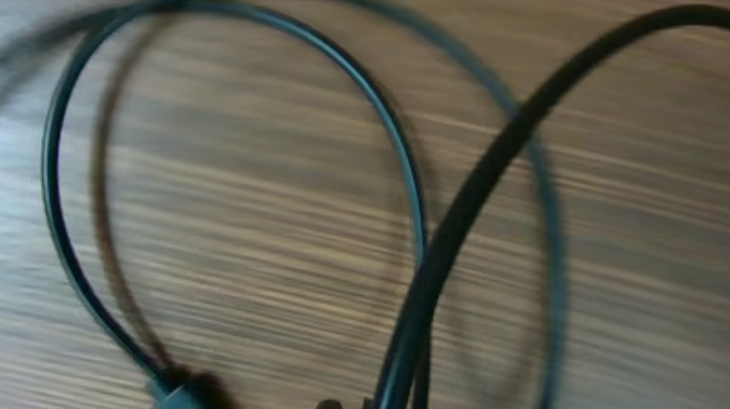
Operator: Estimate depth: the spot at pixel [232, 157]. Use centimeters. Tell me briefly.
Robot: The spot at pixel [232, 157] lies at roughly 14.4 cm from the camera.
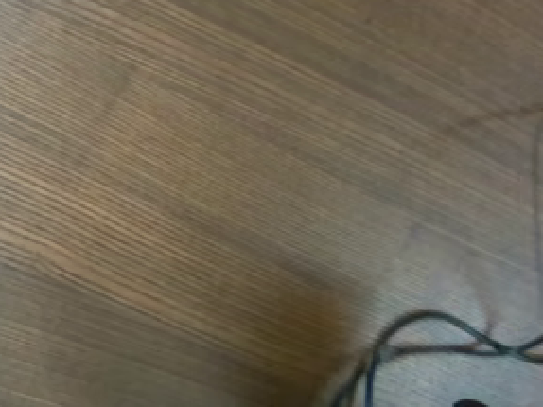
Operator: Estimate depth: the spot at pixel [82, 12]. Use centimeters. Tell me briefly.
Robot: The spot at pixel [82, 12] lies at roughly 25.5 cm from the camera.
